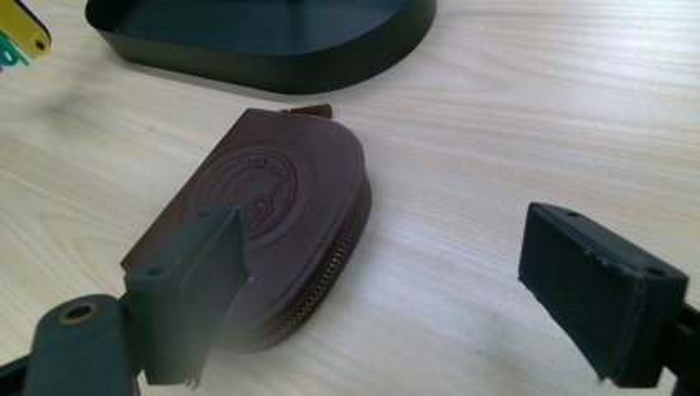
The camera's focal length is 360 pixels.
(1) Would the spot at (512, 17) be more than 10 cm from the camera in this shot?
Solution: Yes.
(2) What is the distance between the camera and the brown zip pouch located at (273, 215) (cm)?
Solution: 14.9 cm.
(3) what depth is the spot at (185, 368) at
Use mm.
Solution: 68 mm.
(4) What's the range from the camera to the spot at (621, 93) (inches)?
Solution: 6.8 in.
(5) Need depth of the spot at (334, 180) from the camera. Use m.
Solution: 0.153 m.
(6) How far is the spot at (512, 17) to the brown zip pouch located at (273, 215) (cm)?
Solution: 18.7 cm.
